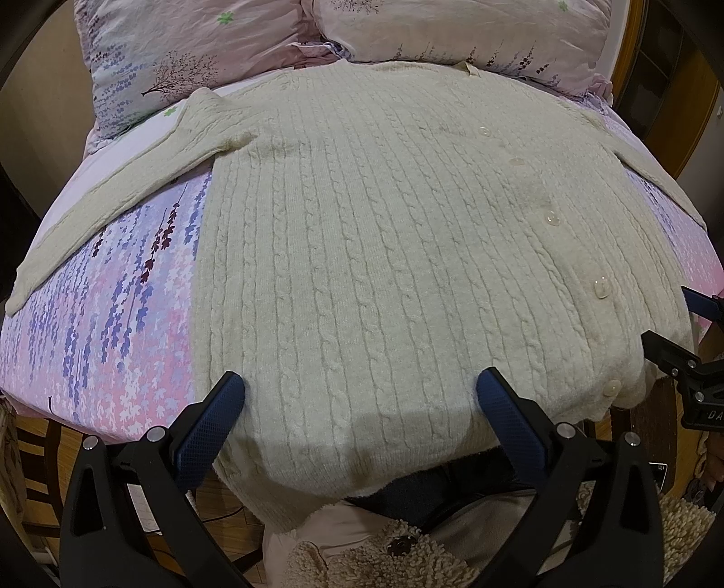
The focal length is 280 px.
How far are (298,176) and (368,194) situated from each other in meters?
0.049

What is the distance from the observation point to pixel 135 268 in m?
0.145

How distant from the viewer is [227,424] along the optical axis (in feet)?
0.287

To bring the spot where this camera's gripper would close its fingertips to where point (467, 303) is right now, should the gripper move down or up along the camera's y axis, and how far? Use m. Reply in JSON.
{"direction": "up", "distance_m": 0.031}

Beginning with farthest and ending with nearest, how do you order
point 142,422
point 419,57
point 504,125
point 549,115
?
point 419,57, point 549,115, point 504,125, point 142,422

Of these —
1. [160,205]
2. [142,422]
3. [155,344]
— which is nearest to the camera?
[142,422]

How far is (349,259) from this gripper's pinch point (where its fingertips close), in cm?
5.2

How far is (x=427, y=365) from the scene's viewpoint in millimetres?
110

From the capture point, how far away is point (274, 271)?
13.3cm

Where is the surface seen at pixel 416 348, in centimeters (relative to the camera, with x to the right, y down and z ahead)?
(2.3, 2.3, 11.3)

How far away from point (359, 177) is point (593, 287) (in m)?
0.157

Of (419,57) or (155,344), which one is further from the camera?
(419,57)

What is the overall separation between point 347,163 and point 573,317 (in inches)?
6.44

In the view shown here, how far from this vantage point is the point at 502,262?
131 mm

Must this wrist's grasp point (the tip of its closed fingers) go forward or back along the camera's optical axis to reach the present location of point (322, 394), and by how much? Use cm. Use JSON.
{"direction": "back", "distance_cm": 2.4}

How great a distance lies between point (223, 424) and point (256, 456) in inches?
0.89

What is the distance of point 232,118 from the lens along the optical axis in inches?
8.02

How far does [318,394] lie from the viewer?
106 millimetres

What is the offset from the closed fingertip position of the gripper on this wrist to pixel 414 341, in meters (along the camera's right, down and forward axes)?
(0.023, -0.015, -0.016)

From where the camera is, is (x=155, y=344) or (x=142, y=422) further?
(x=155, y=344)

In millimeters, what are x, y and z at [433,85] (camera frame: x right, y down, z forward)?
(86, -246, 252)

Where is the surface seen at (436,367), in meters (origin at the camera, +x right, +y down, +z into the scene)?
(0.031, 0.030, 0.110)

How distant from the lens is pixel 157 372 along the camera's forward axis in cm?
11.2

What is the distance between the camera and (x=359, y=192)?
0.508 feet

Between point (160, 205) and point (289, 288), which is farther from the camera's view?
point (160, 205)

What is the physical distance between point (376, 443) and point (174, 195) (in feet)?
0.728

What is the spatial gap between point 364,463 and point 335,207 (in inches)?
5.03
